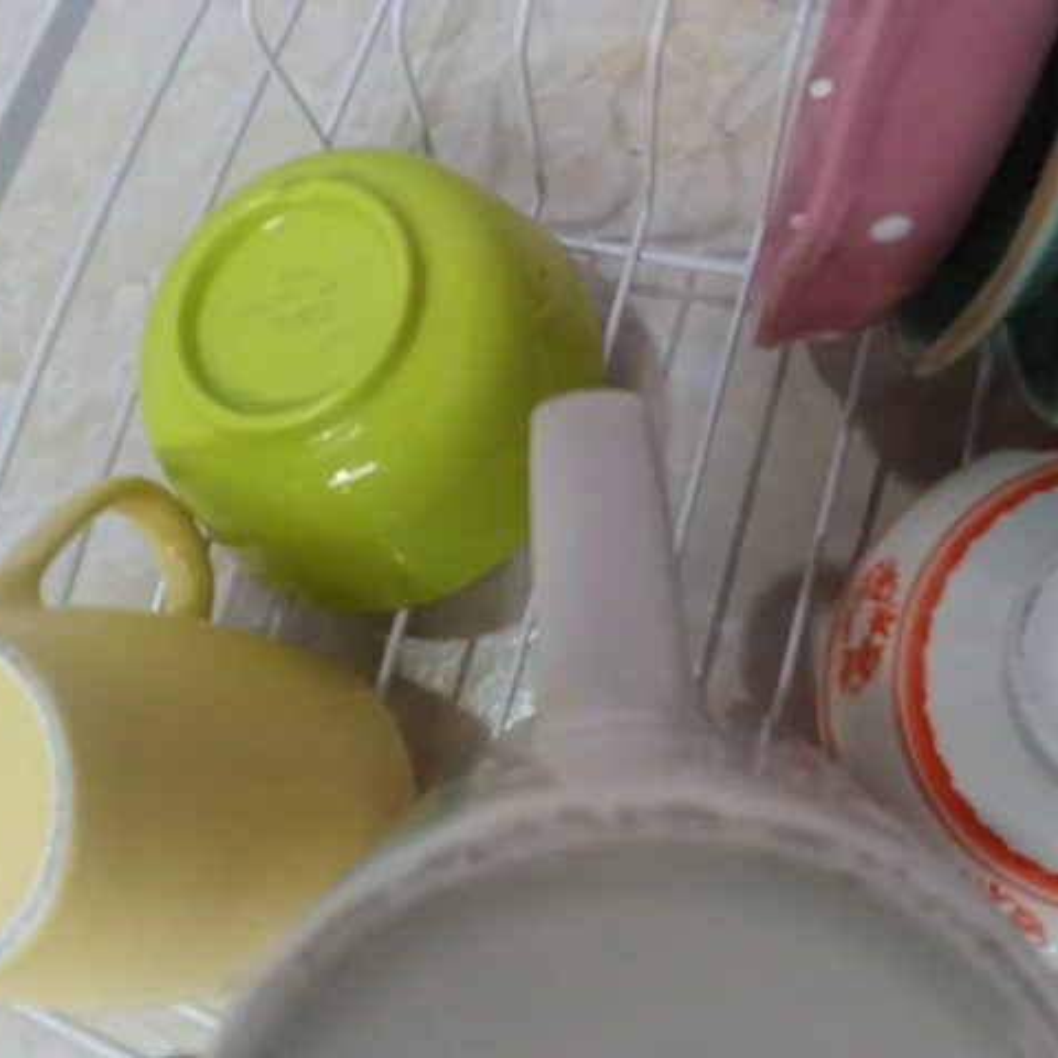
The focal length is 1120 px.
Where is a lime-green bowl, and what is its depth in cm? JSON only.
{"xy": [364, 325], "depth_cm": 22.4}
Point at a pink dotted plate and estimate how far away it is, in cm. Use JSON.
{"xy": [918, 87], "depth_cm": 13.9}
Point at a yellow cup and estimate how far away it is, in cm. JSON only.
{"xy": [159, 781], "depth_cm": 16.9}
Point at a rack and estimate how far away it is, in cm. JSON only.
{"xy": [629, 122], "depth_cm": 31.2}
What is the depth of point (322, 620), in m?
0.291
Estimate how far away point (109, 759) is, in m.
0.160
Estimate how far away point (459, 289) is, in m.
0.226
